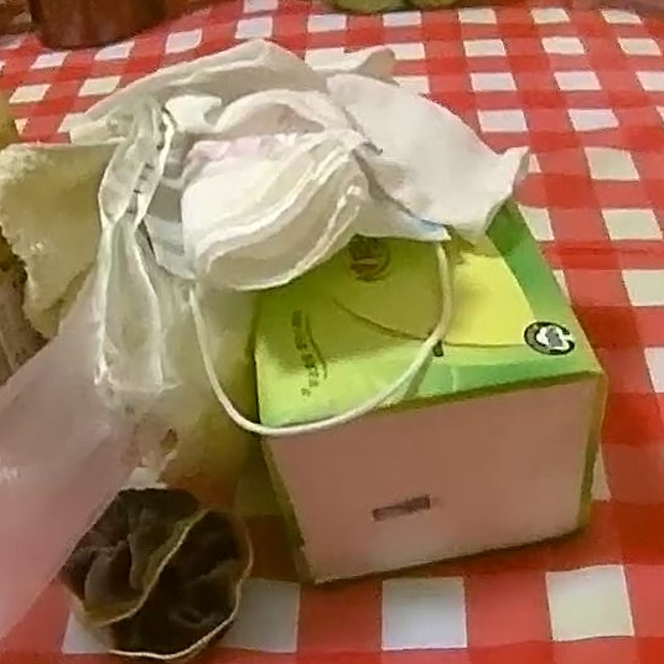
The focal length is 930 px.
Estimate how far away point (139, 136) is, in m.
0.30
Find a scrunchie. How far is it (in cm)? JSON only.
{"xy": [157, 589], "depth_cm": 29.2}
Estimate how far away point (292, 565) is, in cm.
32.3
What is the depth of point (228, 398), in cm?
26.9
